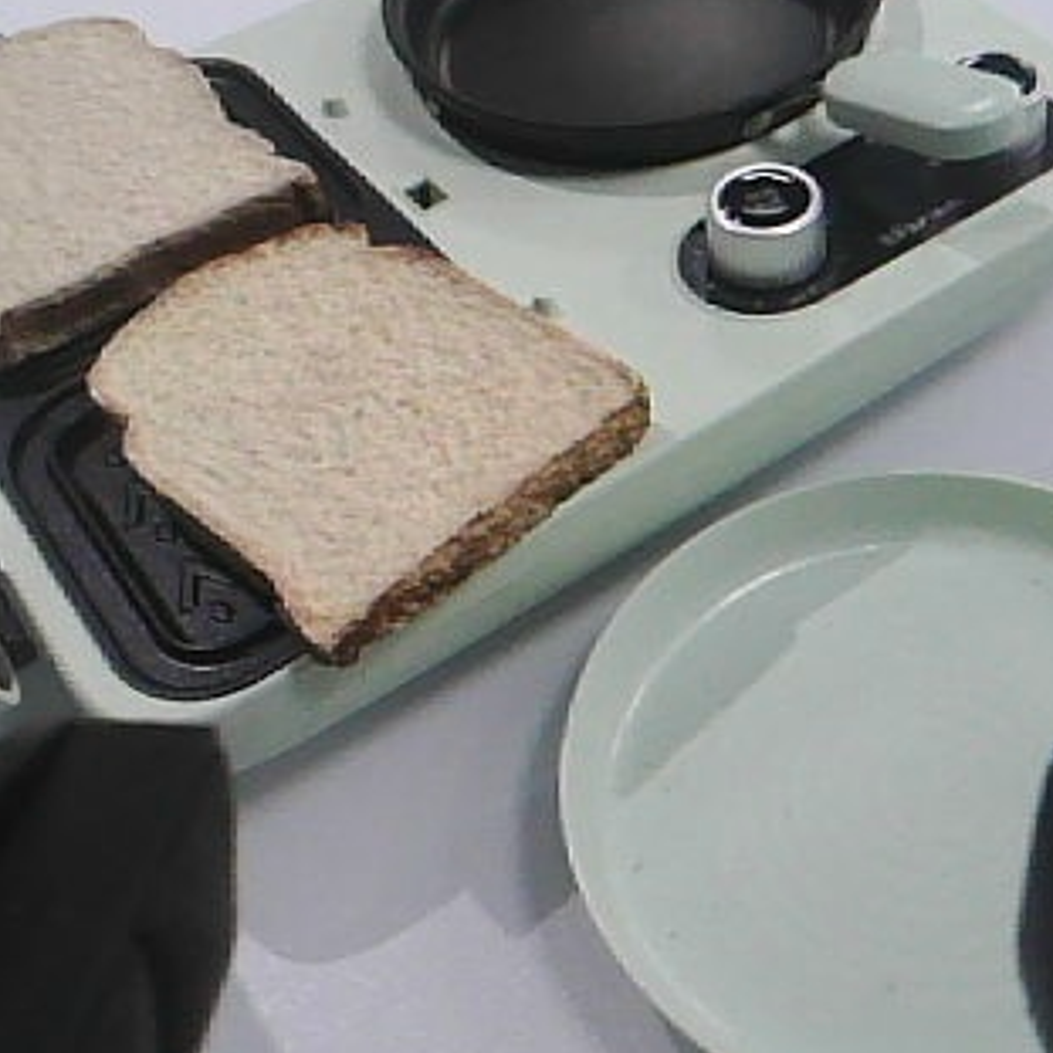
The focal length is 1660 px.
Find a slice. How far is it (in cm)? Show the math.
Location: (360, 414)
Edges: (204, 526), (497, 291)
Span in pixels = √((497 - 204)² + (526 - 291)²) = 376 px
Actual span ≈ 10.2 cm
Distance from the camera = focal length × actual span / span in pixels = 1660 × 10.2 / 376 = 45.0 cm
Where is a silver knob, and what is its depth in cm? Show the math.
Location: (766, 208)
Edges: (705, 226), (824, 226)
Span in pixels = 824 - 705 = 119 px
Actual span ≈ 3.2 cm
Distance from the camera = focal length × actual span / span in pixels = 1660 × 3.2 / 119 = 44.6 cm
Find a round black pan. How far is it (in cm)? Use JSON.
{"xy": [638, 5], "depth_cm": 57.5}
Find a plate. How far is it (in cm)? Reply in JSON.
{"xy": [821, 716], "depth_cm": 43.3}
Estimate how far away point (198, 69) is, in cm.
53.8
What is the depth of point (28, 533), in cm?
43.4
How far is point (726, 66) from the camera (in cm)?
54.3
